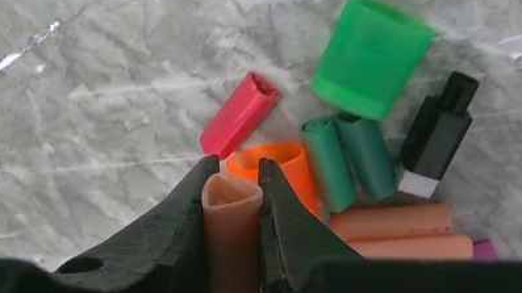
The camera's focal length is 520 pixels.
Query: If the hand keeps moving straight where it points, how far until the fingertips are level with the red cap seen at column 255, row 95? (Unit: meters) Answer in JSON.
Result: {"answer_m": 0.025}
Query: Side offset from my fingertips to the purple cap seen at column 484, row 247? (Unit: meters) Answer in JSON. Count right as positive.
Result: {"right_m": 0.086}
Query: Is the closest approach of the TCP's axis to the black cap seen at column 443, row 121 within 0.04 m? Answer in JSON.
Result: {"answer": false}
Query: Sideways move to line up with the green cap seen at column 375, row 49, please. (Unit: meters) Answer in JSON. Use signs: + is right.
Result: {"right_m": 0.039}
